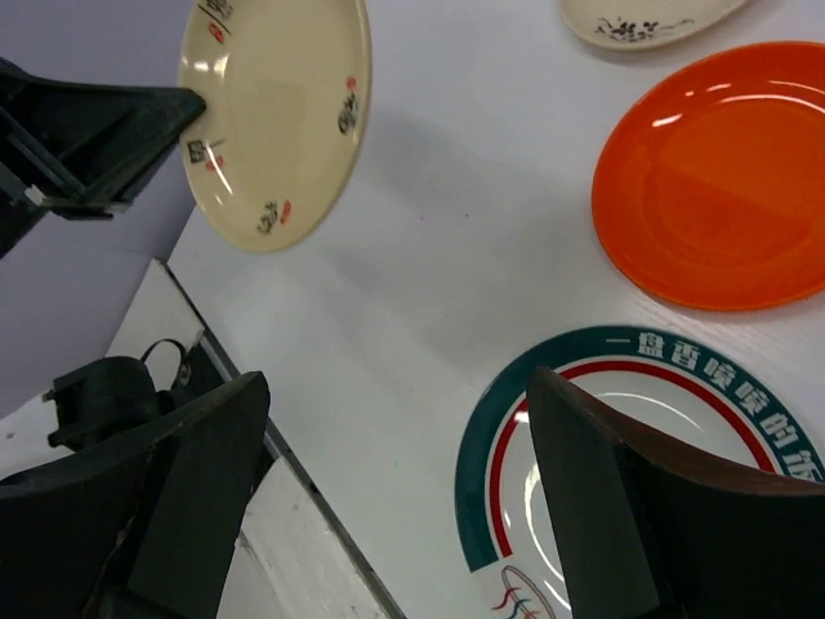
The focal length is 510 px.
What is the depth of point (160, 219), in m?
0.672
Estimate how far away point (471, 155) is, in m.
0.398
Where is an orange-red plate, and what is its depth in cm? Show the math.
Location: (709, 183)
Edge pixels: (708, 58), (708, 308)
Span in the image = 308 - 58 = 250 px
Actual span ~ 14.4 cm
Depth = focal length * actual span / span in the image = 510 * 14.4 / 250 = 29.4 cm
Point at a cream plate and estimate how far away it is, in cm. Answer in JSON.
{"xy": [279, 70], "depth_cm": 24.7}
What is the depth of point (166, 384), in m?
0.609
